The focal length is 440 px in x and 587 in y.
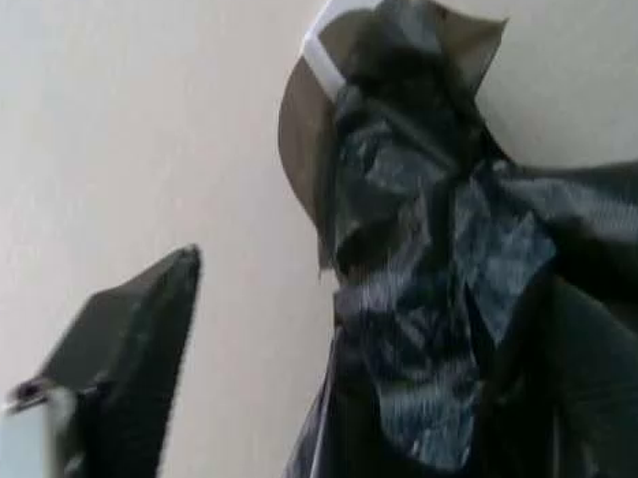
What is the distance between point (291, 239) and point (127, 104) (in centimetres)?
14.0

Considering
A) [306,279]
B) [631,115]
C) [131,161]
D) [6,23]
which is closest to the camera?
[631,115]

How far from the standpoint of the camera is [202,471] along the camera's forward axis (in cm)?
25.4

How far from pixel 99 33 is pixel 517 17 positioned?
25.3 centimetres

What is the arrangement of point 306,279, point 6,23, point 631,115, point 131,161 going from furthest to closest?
point 6,23 → point 131,161 → point 306,279 → point 631,115

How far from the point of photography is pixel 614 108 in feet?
0.428

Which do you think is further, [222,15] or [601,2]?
[222,15]

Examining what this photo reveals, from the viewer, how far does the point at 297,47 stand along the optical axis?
0.621ft

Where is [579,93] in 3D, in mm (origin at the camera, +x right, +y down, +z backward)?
(77, -32, -135)

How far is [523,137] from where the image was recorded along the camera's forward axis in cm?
14.7

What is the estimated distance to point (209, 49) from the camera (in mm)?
221

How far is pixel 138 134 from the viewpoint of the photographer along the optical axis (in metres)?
0.264

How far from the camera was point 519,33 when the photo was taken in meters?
0.143

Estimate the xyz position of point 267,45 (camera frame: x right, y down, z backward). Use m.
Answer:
(-0.023, -0.064, -0.199)

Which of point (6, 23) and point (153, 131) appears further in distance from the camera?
point (6, 23)

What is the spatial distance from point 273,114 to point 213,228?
0.060 metres

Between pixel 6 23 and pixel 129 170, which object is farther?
pixel 6 23

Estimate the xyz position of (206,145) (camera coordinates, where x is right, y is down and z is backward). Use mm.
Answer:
(-57, -36, -227)

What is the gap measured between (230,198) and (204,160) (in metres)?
0.023

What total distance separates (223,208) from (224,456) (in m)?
0.103

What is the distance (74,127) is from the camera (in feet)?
1.030

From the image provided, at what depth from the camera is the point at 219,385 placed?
238 mm

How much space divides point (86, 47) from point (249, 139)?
162 mm
